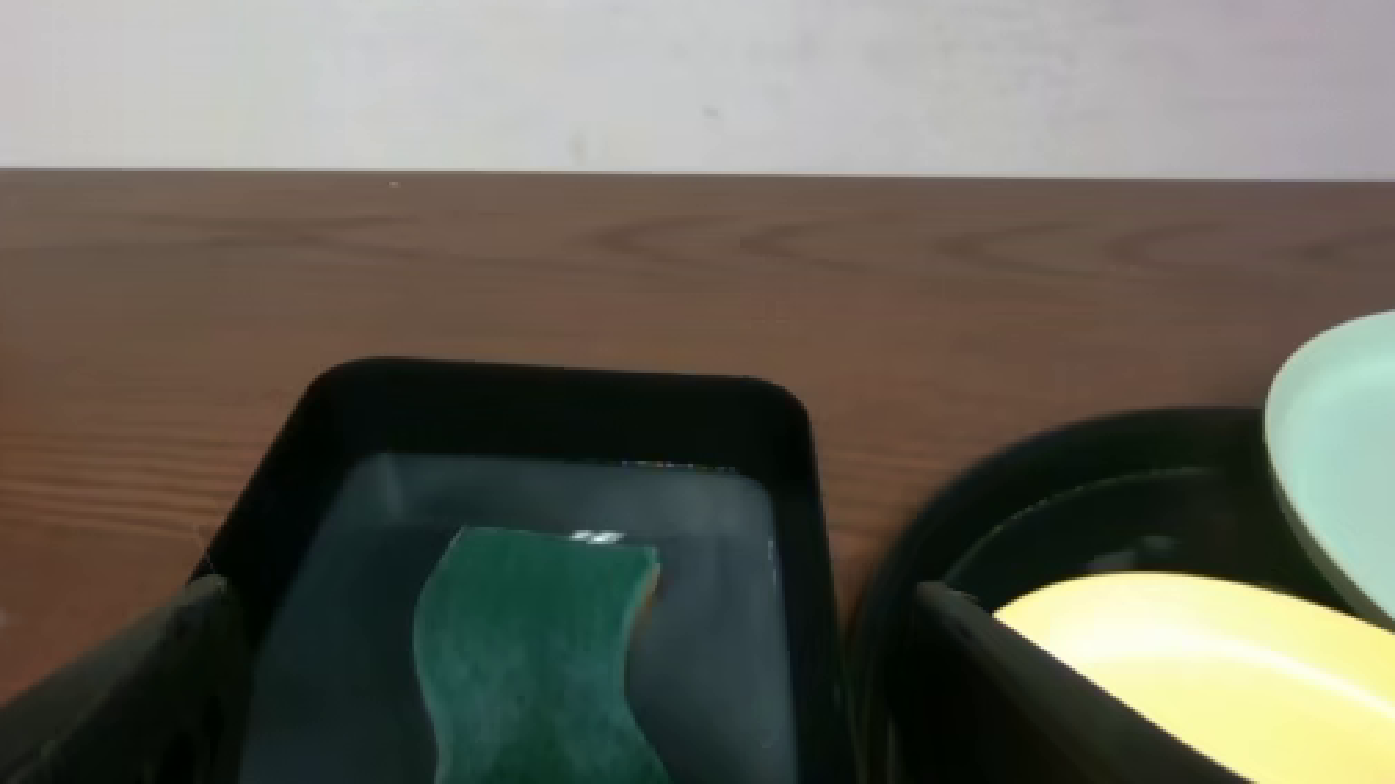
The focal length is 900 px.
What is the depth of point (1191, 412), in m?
0.349
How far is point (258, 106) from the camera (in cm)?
61.2
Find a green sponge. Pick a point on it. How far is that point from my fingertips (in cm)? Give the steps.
Where the fingertips would meet: pixel (560, 628), depth ≈ 9.5 cm
Green sponge: pixel (540, 669), depth ≈ 24.8 cm
Ahead = object depth − fingertip depth = 24.8 − 9.5 = 15.3 cm
Right of the fingertips ≈ -0.7 cm
Down from the fingertips ≈ 6.6 cm
Distance = √(ahead² + right² + down²) = √(15.3² + (-0.7)² + 6.6²) = 16.7 cm
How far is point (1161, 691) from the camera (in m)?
0.259
